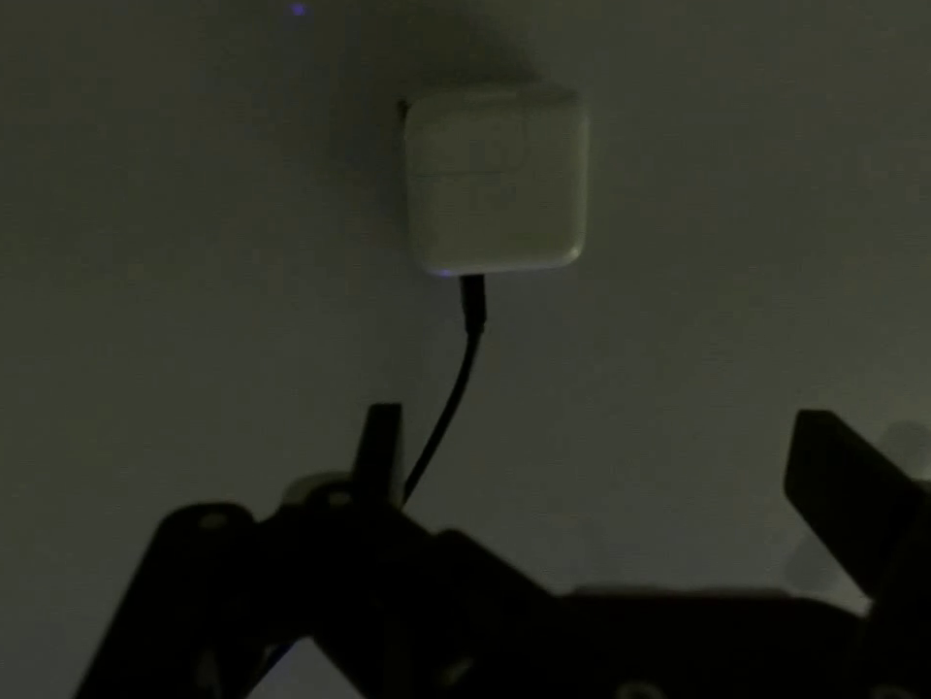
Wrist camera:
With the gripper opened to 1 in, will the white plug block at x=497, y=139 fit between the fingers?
no
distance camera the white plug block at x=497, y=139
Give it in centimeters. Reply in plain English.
The estimated depth of the white plug block at x=497, y=139 from the camera is 16.9 cm.
